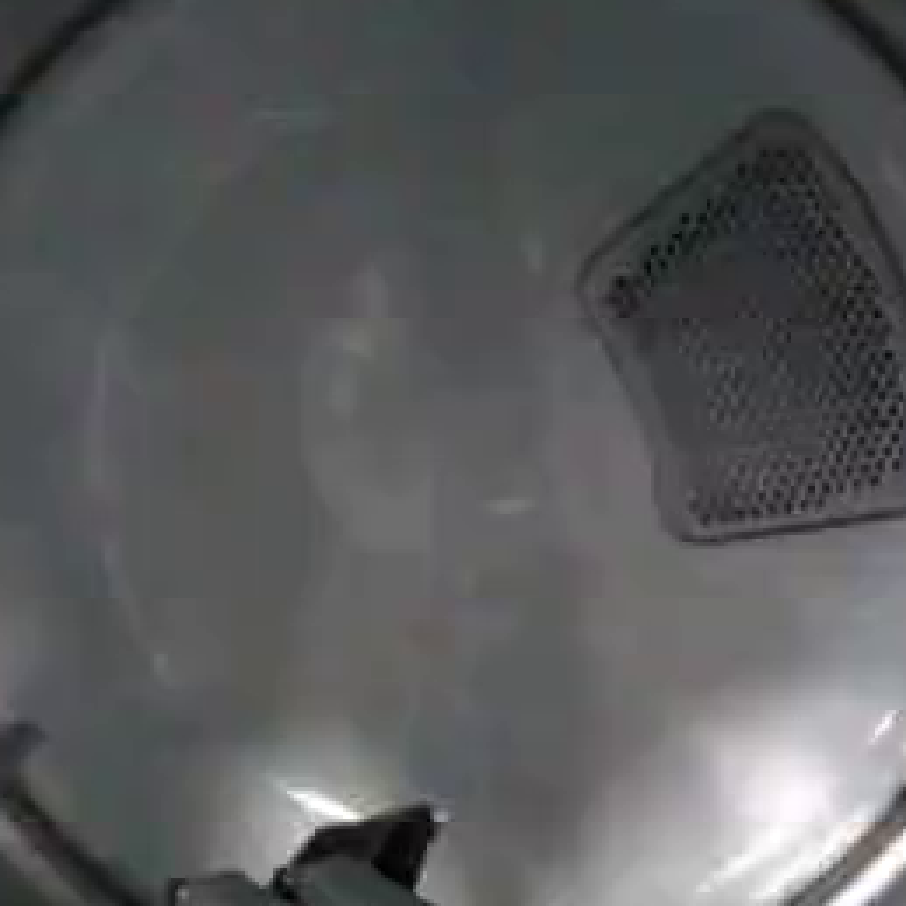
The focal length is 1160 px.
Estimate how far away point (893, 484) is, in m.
0.592
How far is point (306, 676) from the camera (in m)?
0.603
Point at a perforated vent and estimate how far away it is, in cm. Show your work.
Pixel: (771, 337)
Edge pixels: (699, 164), (830, 522)
Span in pixels = √((830 − 699)² + (522 − 164)²) = 381 px
Physical span ≈ 19.3 cm
Depth = focal length × physical span / span in pixels = 1160 × 19.3 / 381 = 58.8 cm
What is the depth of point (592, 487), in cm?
60.1
